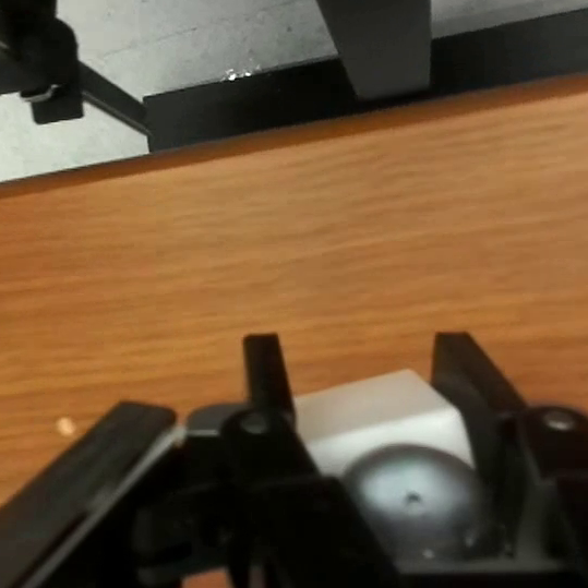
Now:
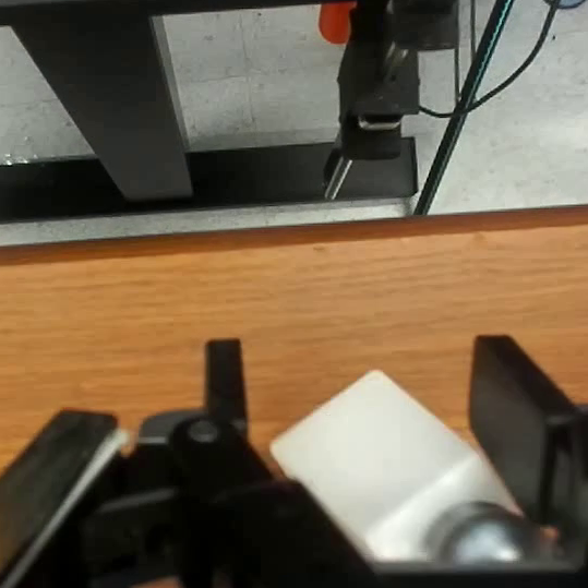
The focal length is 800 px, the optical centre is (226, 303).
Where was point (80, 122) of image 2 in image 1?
[325, 13]
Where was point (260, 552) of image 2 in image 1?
on the gripper
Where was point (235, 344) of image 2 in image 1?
moved
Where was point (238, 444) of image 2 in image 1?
on the gripper
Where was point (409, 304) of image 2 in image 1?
out of view
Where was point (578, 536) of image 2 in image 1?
on the gripper
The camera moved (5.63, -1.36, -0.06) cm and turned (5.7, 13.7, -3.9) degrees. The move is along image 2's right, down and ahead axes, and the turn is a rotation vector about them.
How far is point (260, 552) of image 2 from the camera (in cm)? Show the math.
In image 1: it moves with the camera, so can't triangulate
Depth ~ 8.9 cm
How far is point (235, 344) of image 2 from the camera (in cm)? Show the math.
In image 1: it moved, so can't triangulate
Depth ~ 16.1 cm
